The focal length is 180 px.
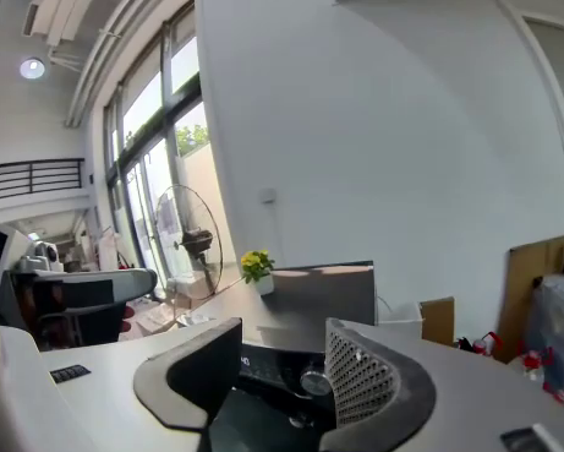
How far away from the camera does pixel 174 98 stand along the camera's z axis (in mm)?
1754

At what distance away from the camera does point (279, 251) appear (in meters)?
1.18

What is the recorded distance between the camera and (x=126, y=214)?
9.037ft

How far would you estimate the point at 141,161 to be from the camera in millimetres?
2395

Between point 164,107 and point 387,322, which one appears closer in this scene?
point 387,322

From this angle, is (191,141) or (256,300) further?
(191,141)

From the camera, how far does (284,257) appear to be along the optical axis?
1.18 m

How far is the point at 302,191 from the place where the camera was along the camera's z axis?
105.3 centimetres

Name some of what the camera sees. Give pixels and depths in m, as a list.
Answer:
- dial (313, 380): 0.282 m

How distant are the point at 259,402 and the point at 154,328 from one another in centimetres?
123.5

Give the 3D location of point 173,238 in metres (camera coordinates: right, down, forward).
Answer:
(-1.395, 0.152, 2.156)

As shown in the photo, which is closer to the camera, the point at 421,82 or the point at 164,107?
the point at 421,82

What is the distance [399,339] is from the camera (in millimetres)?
65

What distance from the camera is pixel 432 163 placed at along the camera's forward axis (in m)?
0.74

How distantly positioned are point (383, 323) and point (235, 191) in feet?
3.91

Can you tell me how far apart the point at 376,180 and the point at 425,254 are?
0.46m

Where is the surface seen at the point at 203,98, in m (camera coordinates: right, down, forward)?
(-0.622, -1.025, 1.249)

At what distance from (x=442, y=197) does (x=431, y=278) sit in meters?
0.43
